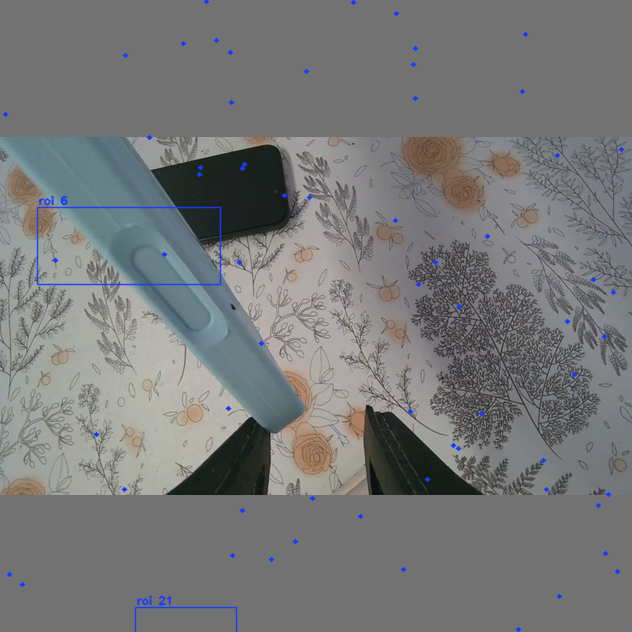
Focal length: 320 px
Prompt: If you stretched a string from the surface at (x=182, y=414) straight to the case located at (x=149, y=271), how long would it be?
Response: Around 199 millimetres, point to point.

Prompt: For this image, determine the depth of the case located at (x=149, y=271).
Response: The case located at (x=149, y=271) sits about 57 millimetres away.

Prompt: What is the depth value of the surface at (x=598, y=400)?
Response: About 208 millimetres.

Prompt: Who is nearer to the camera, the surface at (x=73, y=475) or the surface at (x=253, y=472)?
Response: The surface at (x=253, y=472) is closer.

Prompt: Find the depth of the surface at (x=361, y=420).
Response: Maybe 218 millimetres.

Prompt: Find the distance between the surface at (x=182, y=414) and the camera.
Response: Estimated at 229 millimetres.

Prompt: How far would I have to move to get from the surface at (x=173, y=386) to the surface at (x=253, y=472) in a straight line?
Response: The distance is about 180 millimetres.

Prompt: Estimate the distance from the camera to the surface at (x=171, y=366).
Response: It's roughly 236 millimetres from the lens.

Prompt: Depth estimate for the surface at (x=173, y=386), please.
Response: About 233 millimetres.

